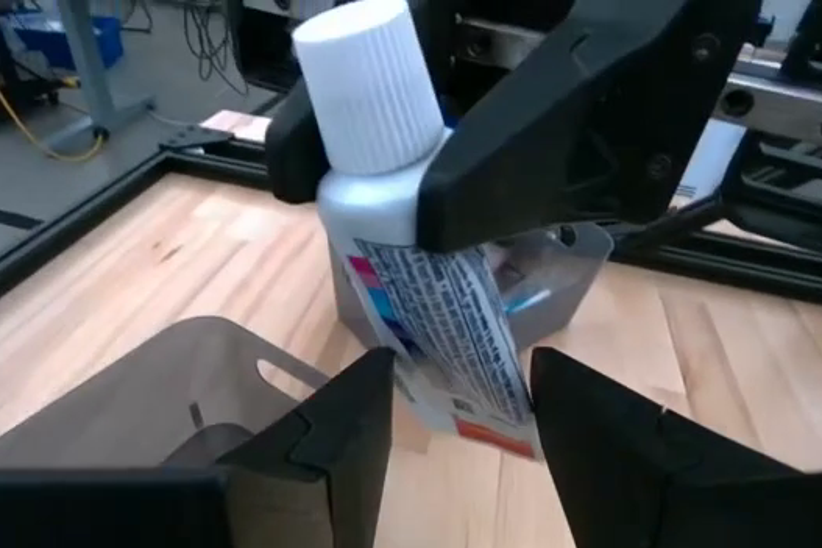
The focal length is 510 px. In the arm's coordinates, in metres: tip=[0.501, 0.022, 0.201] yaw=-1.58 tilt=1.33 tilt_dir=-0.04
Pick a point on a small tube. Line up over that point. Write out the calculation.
Small tube: at (386, 205)
Going straight down, the gripper lands at: (465, 373)
Offset right in the picture ≈ -0.020 m
Offset up in the picture ≈ -0.018 m (measured in the arm's xy plane; from this camera angle, the point appears above the landing spot)
Picture right, in the arm's axes = (cos(yaw), sin(yaw)) = (cos(-1.58), sin(-1.58)) = (-0.009, -1.000)
Picture up, in the arm's axes = (-sin(yaw), cos(yaw)) = (1.000, -0.009)
Move = offset right · picture right + offset up · picture up = -0.020 · (-0.009, -1.000) + (-0.018) · (1.000, -0.009) = (-0.018, 0.020) m
New position = tip + move = (0.501, 0.022) + (-0.018, 0.020) = (0.483, 0.042) m
Distance to move = √((-0.018)² + 0.020²) = 0.027 m
Lined up before the move (within 0.02 m)? 0.027 ≥ 0.02, so no
